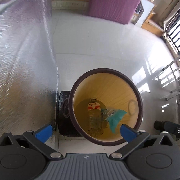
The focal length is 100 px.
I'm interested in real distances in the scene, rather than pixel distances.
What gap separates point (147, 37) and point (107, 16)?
84.7 cm

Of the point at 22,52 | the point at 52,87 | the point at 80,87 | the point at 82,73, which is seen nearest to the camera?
the point at 22,52

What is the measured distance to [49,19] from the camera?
0.853 feet

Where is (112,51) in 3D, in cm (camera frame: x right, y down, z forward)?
(26.7, -44.9, 112.9)

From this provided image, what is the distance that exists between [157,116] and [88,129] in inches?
38.07

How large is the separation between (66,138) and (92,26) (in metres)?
1.406

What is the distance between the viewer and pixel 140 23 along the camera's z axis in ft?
5.242

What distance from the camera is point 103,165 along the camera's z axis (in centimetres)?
4.8

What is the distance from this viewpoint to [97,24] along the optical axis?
51.81 inches

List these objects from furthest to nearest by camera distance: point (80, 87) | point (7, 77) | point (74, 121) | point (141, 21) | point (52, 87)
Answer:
point (141, 21) > point (52, 87) > point (80, 87) > point (74, 121) > point (7, 77)

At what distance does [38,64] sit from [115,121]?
1.000 feet

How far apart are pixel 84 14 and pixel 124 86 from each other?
65.15 inches

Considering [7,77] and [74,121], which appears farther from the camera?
[74,121]

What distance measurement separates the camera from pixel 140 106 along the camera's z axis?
32.5 centimetres

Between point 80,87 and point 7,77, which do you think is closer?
point 7,77

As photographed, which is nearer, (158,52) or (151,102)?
(151,102)

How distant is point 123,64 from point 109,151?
887 mm

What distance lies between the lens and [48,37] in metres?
0.282

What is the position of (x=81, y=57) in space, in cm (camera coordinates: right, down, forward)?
(-8.5, -33.1, 99.3)

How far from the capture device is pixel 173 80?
1.305m

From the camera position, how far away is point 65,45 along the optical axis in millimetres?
1017

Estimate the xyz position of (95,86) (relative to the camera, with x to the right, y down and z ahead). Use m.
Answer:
(0.021, -0.014, 0.423)

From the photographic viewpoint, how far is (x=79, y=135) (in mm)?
488
